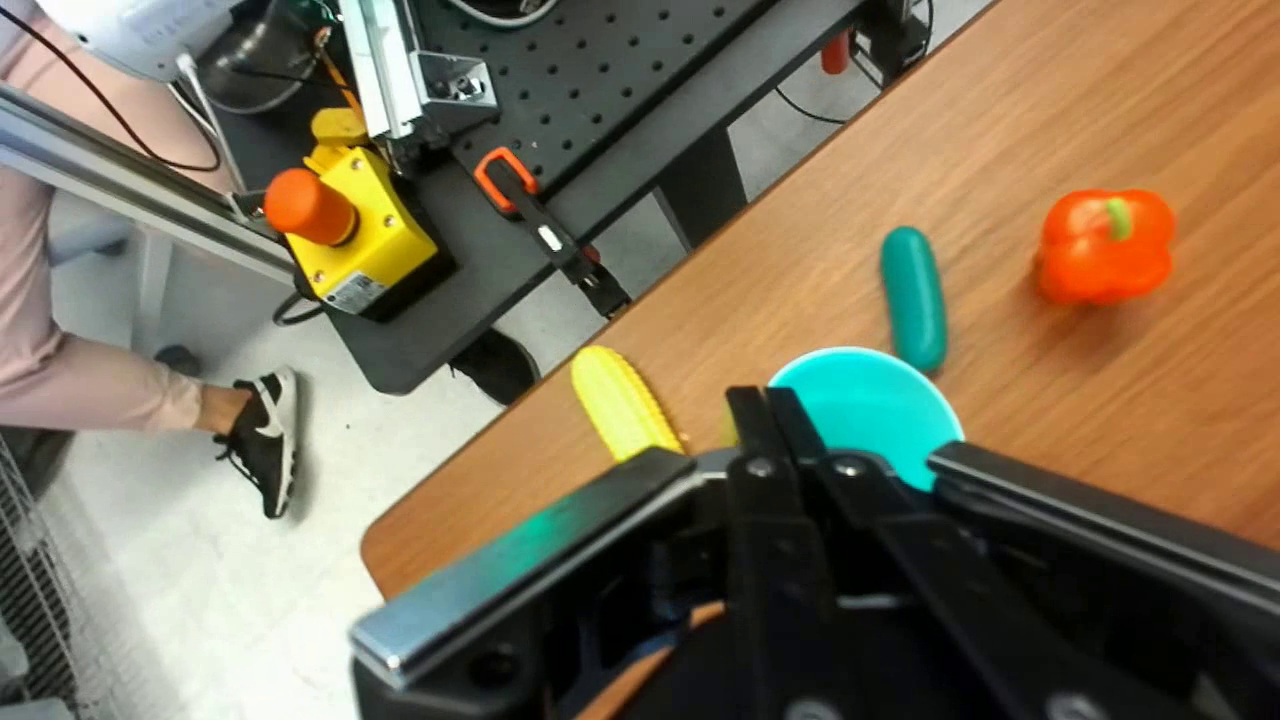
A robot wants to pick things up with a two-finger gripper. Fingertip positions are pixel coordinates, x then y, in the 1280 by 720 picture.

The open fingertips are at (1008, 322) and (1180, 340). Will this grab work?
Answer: No

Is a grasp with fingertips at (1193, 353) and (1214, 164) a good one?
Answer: No

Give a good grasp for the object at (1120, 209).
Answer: [[1012, 256], [1184, 257]]

